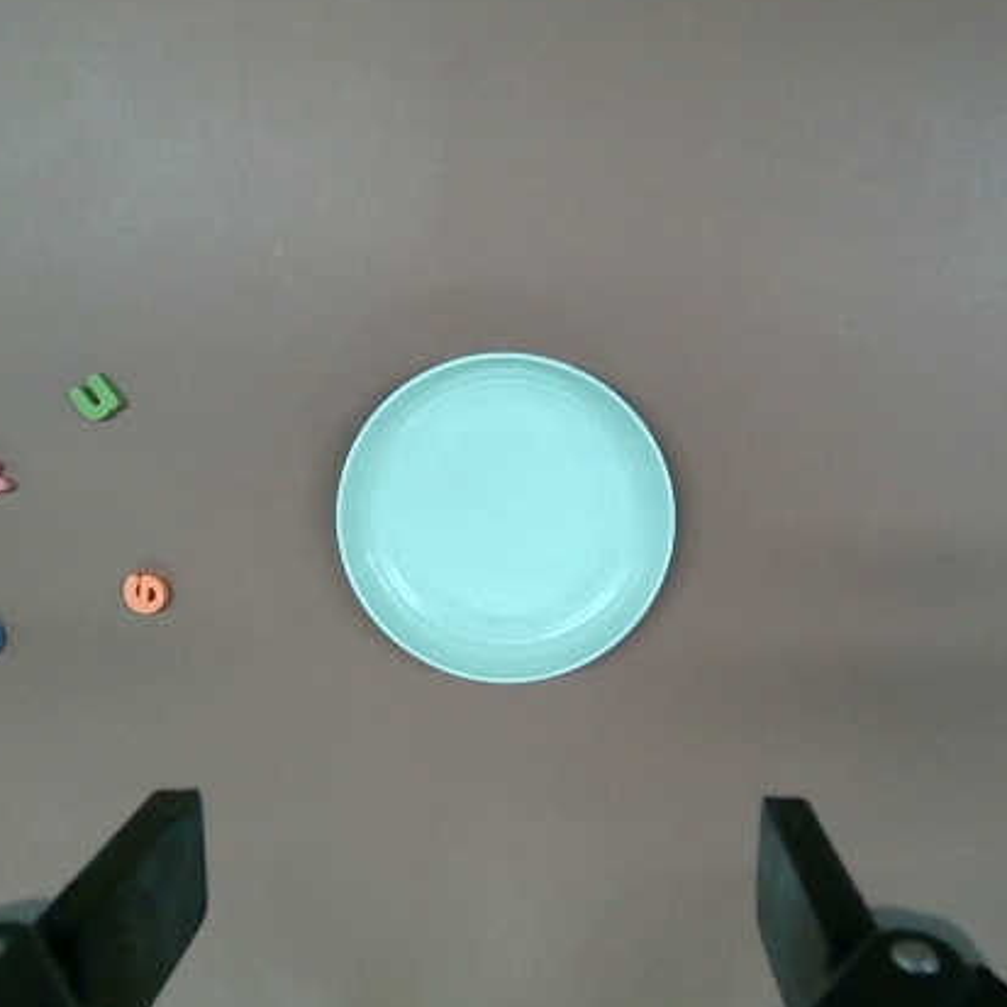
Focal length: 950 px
Query: Tell me how far into the scene the blue plate sits, measured from the camera.
Result: 574 mm
Query: Planning a pinch grasp: is the blue plate narrower than the 500 mm finger gap? Answer yes or no.
Result: Yes
